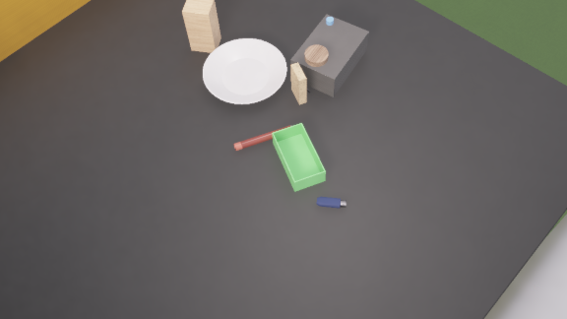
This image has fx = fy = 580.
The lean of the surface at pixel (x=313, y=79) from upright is 0 deg.
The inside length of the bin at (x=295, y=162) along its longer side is 10.3 cm.
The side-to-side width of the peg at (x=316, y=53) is 4.4 cm.
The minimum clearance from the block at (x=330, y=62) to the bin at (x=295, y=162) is 9.9 cm.
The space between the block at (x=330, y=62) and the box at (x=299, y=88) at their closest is 1.2 cm.
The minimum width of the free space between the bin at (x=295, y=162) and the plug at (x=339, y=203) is 2.8 cm.
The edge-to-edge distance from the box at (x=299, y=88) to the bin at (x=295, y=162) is 6.3 cm.
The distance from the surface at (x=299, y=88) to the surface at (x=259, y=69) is 12.5 cm.
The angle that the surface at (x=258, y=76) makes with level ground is 0 deg.
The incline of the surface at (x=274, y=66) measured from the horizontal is 30 deg.
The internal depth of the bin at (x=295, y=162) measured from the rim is 3.1 cm.
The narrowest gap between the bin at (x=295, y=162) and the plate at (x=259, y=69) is 8.1 cm.
